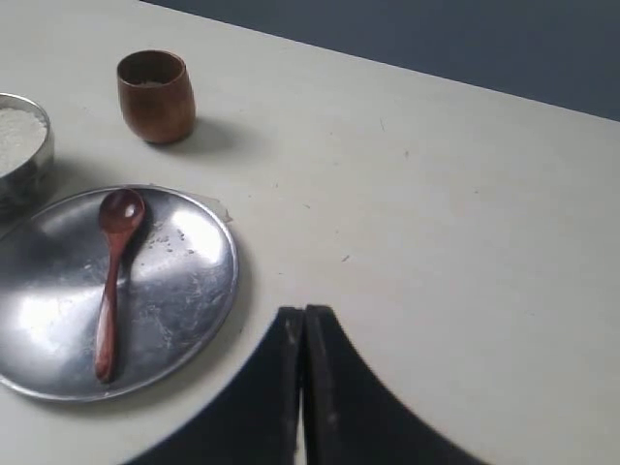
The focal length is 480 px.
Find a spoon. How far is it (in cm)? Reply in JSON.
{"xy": [121, 210], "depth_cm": 42.9}
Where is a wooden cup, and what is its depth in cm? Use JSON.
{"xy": [156, 94], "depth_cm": 45.5}
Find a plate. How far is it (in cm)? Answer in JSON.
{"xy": [179, 273], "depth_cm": 39.9}
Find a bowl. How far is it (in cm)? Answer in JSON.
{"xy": [22, 186], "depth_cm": 40.0}
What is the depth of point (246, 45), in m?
0.671
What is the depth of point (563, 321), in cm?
39.8
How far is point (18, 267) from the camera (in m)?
0.389
